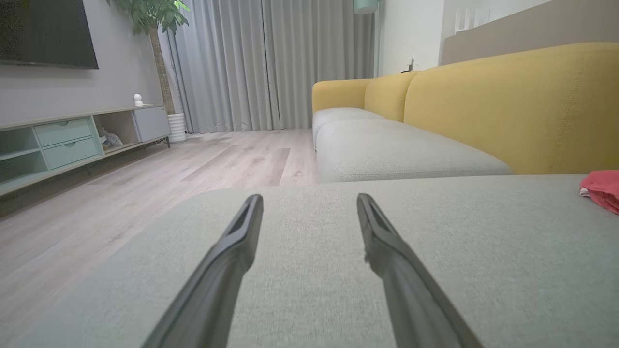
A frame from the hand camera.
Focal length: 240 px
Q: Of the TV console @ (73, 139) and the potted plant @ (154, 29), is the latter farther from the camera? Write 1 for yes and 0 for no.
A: 1
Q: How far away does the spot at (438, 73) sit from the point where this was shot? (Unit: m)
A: Approx. 1.212m
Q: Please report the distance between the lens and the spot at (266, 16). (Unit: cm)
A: Approx. 326.3cm
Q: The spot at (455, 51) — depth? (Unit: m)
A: Approx. 1.519m
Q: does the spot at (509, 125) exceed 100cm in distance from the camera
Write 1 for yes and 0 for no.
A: 0
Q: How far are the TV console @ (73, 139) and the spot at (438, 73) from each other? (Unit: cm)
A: Approx. 241.1cm
